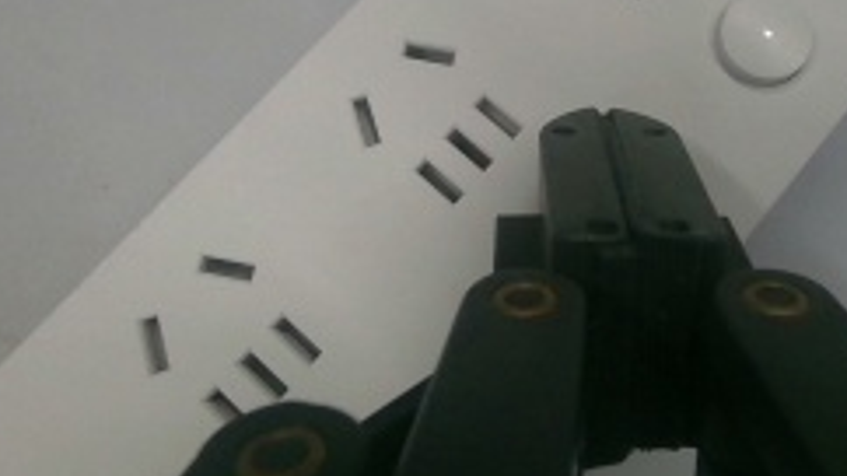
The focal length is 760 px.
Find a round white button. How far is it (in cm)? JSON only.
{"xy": [764, 40], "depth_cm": 11.4}
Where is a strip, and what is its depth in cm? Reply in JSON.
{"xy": [355, 183], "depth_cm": 11.0}
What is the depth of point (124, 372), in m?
0.104
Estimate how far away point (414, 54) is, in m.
0.114
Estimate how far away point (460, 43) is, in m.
0.115
